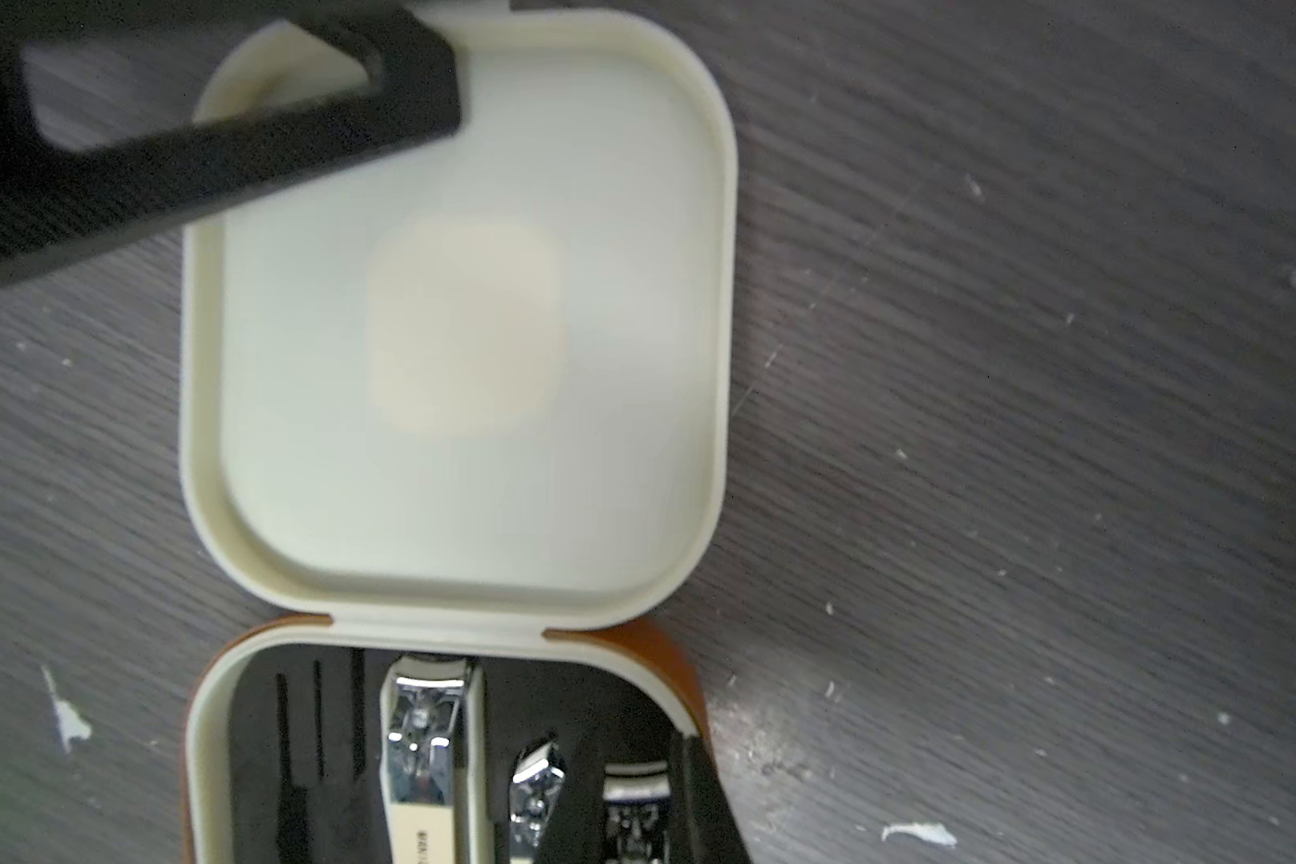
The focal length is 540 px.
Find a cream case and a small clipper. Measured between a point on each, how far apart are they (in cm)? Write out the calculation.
Cream case: pixel (457, 318), depth: about 10.3 cm
Small clipper: pixel (425, 686), depth: about 10.3 cm
Difference across the image: about 6.6 cm
Depth difference = 10.3 - 10.3 = 0.0 cm
Straight-line distance = sqrt(difference across the image^2 + depth difference^2) = sqrt(6.6^2 + 0.0^2) = 6.6 cm
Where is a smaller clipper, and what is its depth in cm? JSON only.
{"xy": [638, 793], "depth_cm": 8.2}
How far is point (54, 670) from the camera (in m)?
0.129
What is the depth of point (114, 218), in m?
0.073
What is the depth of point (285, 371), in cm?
10.7
